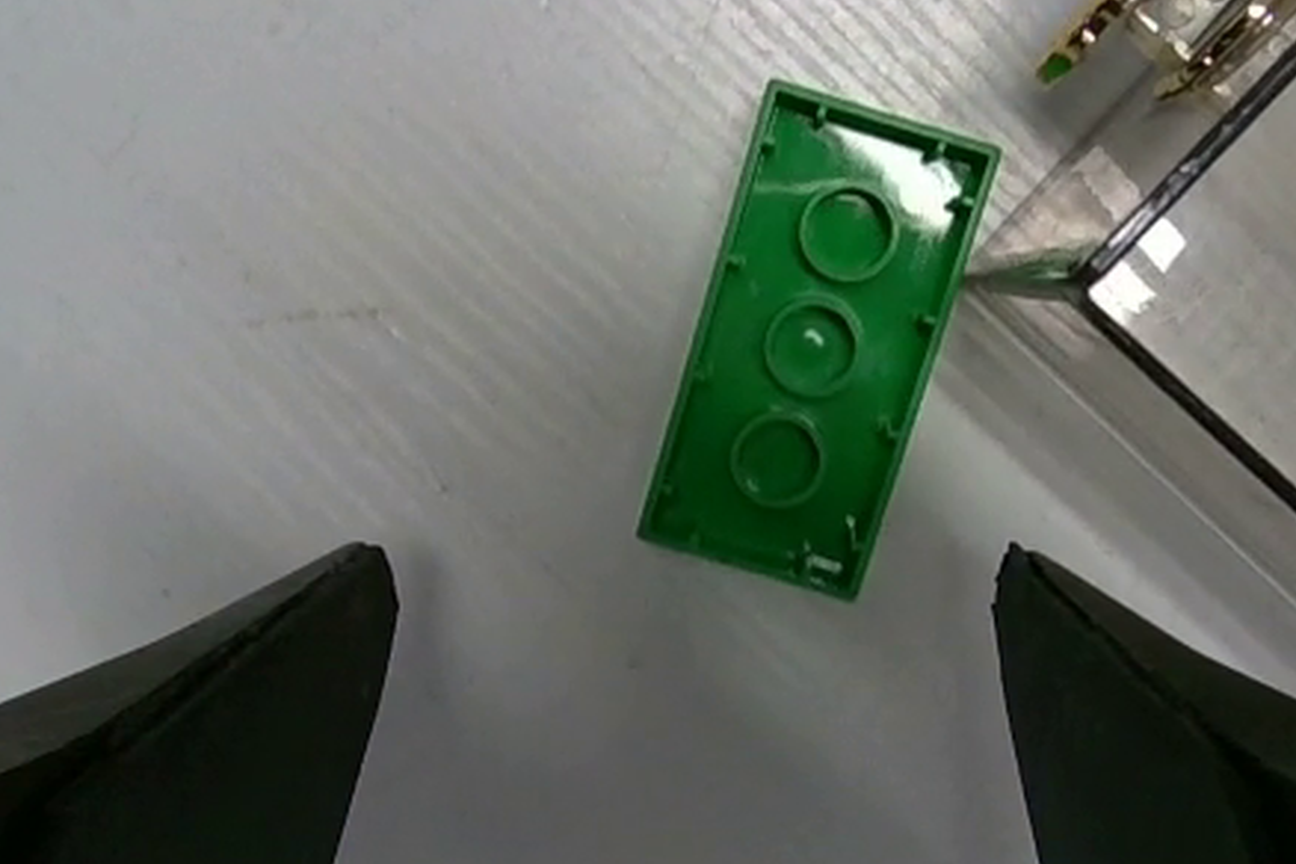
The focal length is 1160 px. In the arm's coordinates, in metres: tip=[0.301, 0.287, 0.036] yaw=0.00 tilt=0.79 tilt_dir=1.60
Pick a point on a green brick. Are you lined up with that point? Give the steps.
Green brick: pixel (821, 341)
Spot straight below the gripper: (697, 561)
Gap right in the image ≈ 0.017 m
Gap up in the image ≈ 0.030 m
Image right, in the arm's axes = (cos(yaw), sin(yaw)) = (cos(0.00), sin(0.00)) = (1.000, 0.000)
Image up, in the arm's axes = (-sin(yaw), cos(yaw)) = (0.000, 1.000)
Move = gap right × image right + gap up × image up = 0.017 × (1.000, 0.000) + 0.030 × (0.000, 1.000) = (0.017, 0.030) m
New position = tip + move = (0.301, 0.287) + (0.017, 0.030) = (0.318, 0.317) m
Length of the move = √(0.017² + 0.030²) = 0.034 m
Lined up (within 0.02 m)? 0.034 ≥ 0.02, so no
